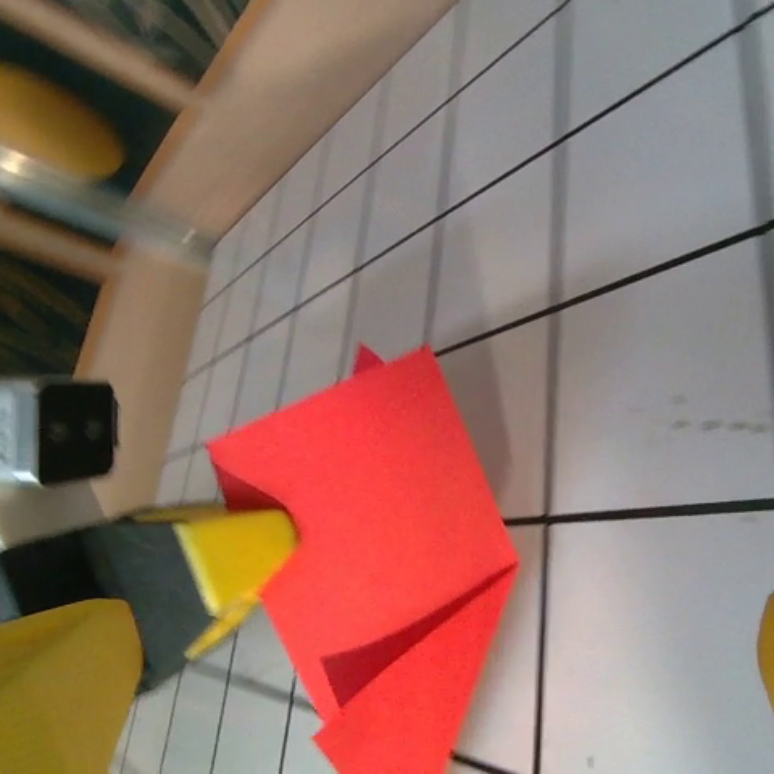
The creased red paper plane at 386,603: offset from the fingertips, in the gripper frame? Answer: 1.9 cm to the left, 10.1 cm down, 10.7 cm forward
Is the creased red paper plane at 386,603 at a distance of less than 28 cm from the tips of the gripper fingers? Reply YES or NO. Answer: YES
